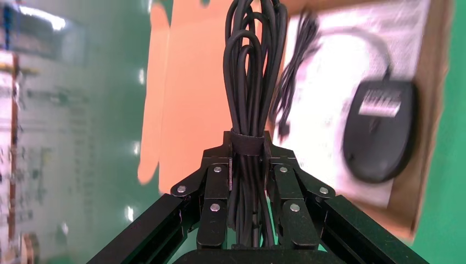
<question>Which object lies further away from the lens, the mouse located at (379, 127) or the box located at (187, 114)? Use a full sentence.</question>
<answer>Between the mouse located at (379, 127) and the box located at (187, 114), the greater distance from the camera belongs to the box.</answer>
